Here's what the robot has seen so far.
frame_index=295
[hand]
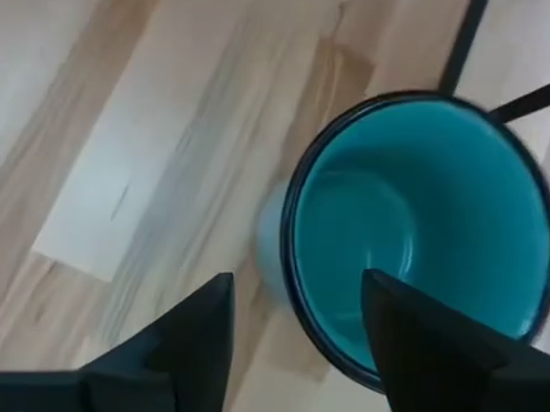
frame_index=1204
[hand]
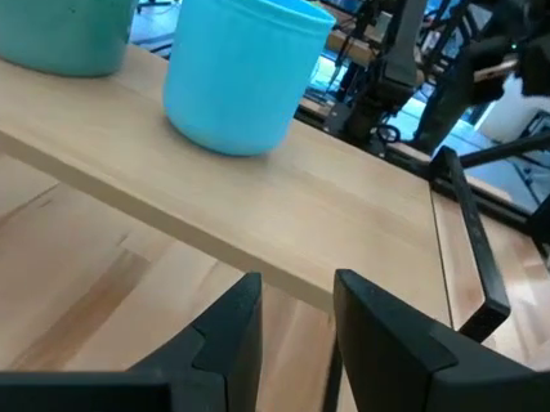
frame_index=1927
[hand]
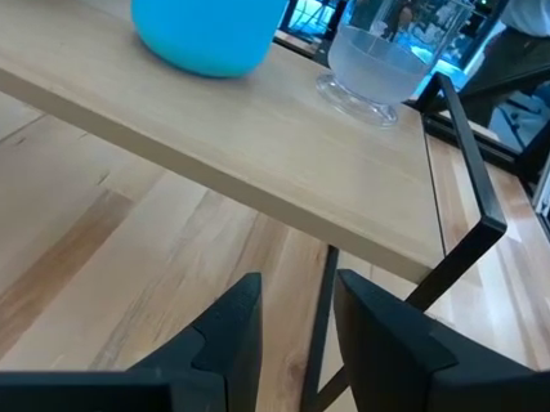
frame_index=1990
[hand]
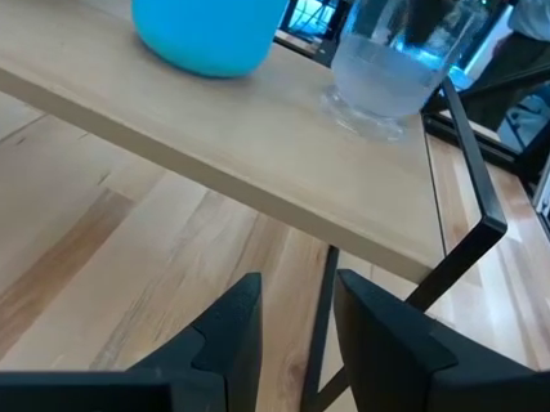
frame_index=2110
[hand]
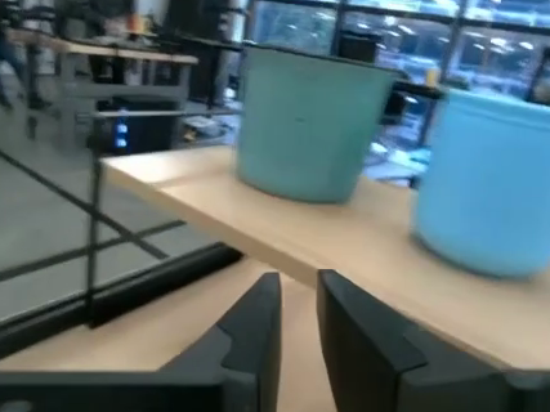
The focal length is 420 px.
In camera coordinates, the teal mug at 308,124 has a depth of 27.6 cm.
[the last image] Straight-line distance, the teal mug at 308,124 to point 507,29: 456.3 cm.
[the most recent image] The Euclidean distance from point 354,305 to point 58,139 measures 408.0 cm.
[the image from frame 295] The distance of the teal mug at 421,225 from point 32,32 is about 23.7 cm.
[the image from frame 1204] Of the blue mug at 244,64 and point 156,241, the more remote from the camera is point 156,241.
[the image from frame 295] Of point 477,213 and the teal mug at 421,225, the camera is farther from the teal mug at 421,225.
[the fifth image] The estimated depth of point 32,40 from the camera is 319.5 cm.
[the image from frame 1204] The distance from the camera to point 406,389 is 6.6 cm.
